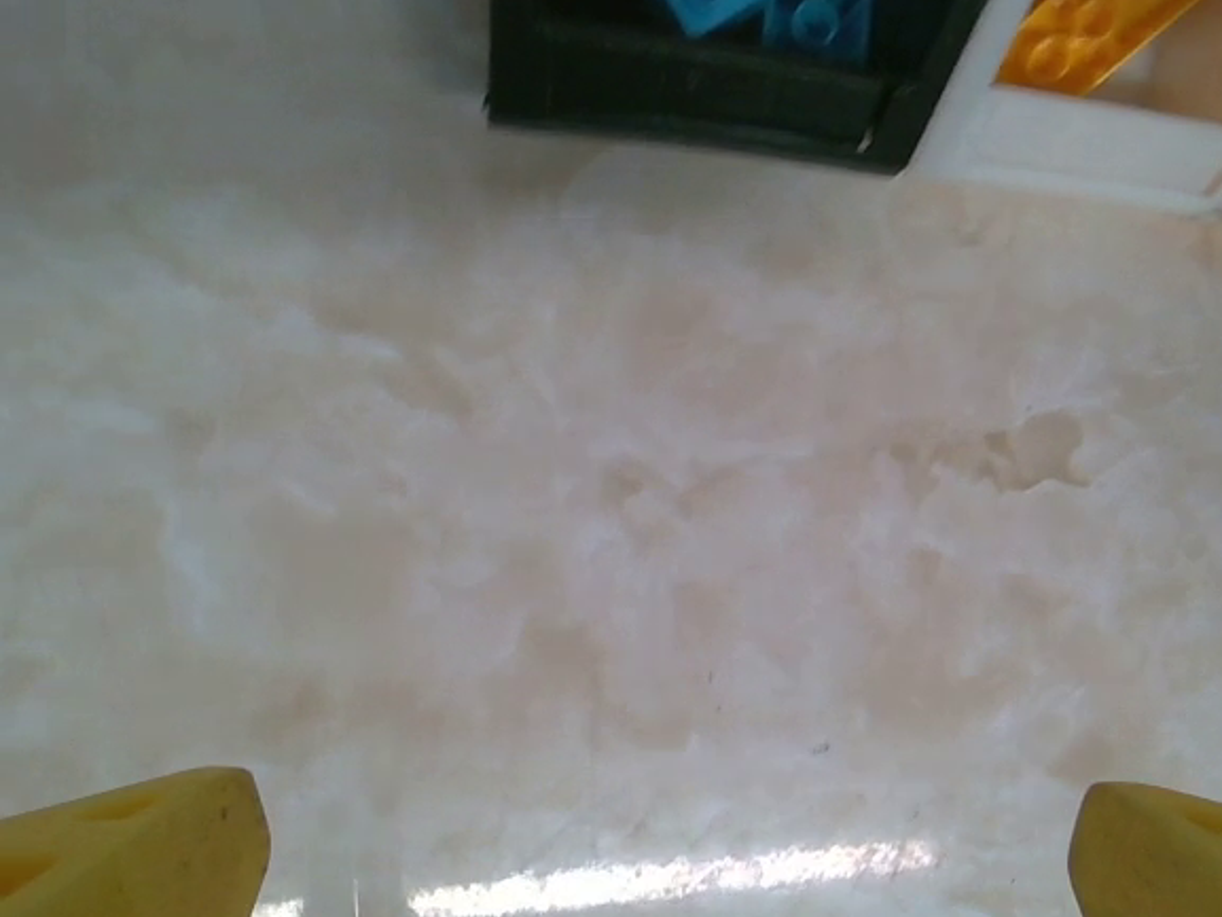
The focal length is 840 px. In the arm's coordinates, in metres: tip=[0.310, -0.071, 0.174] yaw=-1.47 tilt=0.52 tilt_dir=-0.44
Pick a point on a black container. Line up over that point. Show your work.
Black container: pixel (577, 62)
Where the gripper would land: (515, 618)
Offset right in the picture ≈ 0.010 m
Offset up in the picture ≈ 0.146 m
Picture right, in the arm's axes = (cos(yaw), sin(yaw)) = (cos(-1.47), sin(-1.47)) = (0.101, -0.995)
Picture up, in the arm's axes = (-sin(yaw), cos(yaw)) = (0.995, 0.101)
Move = offset right × picture right + offset up × picture up = 0.010 × (0.101, -0.995) + 0.146 × (0.995, 0.101) = (0.146, 0.005) m
Target = tip + move = (0.310, -0.071) + (0.146, 0.005) = (0.456, -0.066) m
Length of the move = √(0.146² + 0.005²) = 0.146 m
Already lined up (within 0.02 m)? 0.146 ≥ 0.02, so no
